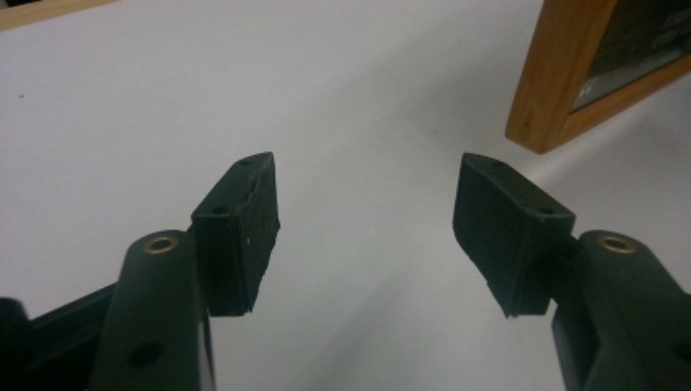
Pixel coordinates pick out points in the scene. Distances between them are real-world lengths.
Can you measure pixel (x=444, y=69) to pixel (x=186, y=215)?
0.238 m
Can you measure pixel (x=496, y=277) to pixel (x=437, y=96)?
0.210 m
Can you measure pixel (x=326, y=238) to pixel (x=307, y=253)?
0.013 m
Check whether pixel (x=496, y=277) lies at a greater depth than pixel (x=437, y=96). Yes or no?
no
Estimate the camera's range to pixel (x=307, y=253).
0.169 m
